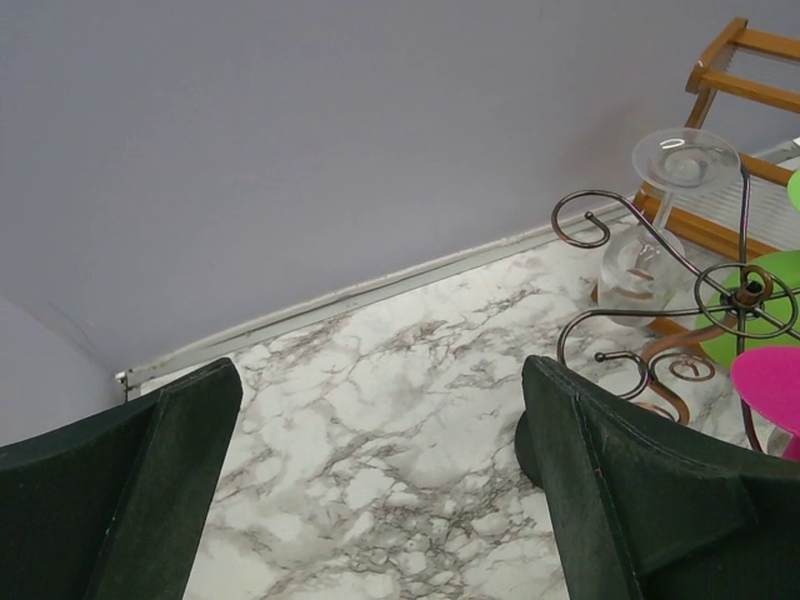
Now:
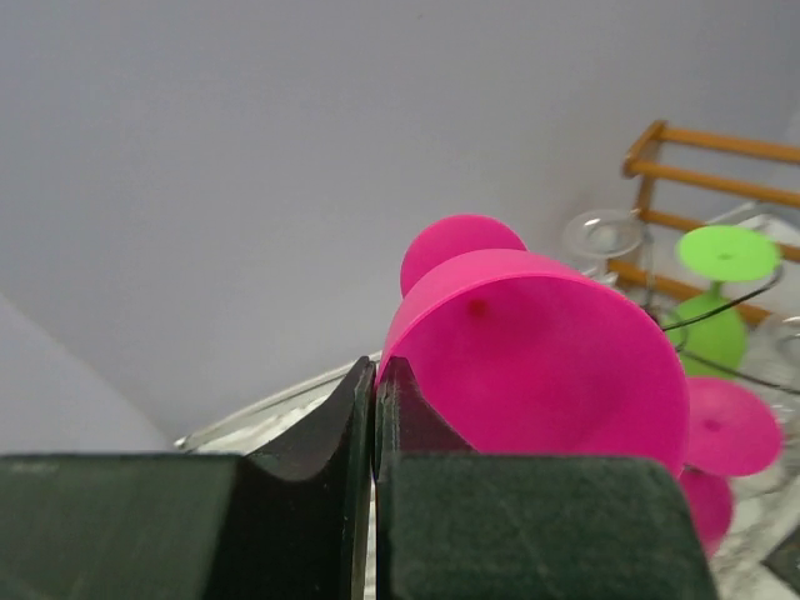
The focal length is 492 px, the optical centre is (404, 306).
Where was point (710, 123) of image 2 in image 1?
[779, 34]
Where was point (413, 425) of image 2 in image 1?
on the gripper
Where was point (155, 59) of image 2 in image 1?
out of view
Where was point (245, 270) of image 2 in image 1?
[198, 175]
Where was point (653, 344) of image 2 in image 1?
moved
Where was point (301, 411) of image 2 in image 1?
[265, 349]
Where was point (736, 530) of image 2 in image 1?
hidden
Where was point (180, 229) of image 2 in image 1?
[106, 111]
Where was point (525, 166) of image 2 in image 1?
[557, 69]
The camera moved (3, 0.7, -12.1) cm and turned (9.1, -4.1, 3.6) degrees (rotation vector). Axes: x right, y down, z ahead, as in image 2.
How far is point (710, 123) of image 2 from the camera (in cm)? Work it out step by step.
Match in image 1: (779, 34)
Lens distortion: small
Without the rotation = (779, 34) rotated by (-9.1, 4.1, -3.6) degrees = (790, 94)
Disparity in x = 790 - 710 = 80 px
Pixels from centre = 790 - 404 = 386 px
Depth = (focal length * move right - pixels from centre * move ahead) / disparity = (492 * 3 - 386 * (-12.1)) / 80 = (1476 - (-4670.6)) / 80 = 6146.6 / 80 = 76.8 cm
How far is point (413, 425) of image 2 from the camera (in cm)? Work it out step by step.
Match in image 1: it moves with the camera, so can't triangulate
Depth by eye ≈ 9.1 cm
